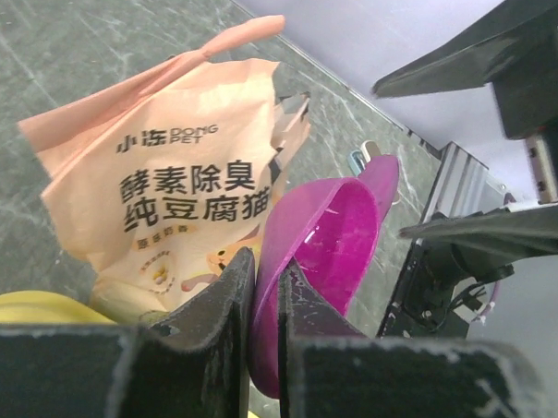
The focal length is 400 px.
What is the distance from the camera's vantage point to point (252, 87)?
0.926 ft

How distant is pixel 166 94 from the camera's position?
0.798 feet

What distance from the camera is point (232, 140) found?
0.292 metres

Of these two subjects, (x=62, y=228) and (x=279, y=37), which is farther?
(x=279, y=37)

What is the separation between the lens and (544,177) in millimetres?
216

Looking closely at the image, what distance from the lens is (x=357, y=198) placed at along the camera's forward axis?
0.200 meters

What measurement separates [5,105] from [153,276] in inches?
12.91

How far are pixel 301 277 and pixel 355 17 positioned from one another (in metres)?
0.692

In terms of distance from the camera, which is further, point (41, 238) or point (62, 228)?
point (41, 238)

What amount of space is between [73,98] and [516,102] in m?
0.503

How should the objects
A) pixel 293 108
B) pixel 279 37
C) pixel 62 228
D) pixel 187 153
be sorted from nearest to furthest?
pixel 62 228 < pixel 187 153 < pixel 293 108 < pixel 279 37

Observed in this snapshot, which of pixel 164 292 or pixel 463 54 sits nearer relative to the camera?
pixel 463 54

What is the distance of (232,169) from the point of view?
30.5 cm

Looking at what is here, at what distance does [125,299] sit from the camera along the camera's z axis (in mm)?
355

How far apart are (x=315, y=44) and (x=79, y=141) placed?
0.633m

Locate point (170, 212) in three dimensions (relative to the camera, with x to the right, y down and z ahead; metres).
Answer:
(-0.084, 0.003, 0.312)

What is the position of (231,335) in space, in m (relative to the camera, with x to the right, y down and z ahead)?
(-0.009, 0.023, 0.073)

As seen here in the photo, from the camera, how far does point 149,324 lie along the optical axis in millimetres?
363

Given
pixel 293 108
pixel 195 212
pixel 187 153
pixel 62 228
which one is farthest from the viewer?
pixel 293 108

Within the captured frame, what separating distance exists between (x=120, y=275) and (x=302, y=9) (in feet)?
2.017

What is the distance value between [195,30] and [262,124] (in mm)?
444

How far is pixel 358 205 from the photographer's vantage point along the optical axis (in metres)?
0.202

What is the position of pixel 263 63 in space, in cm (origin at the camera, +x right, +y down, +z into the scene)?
(-1.1, -10.3, 28.2)
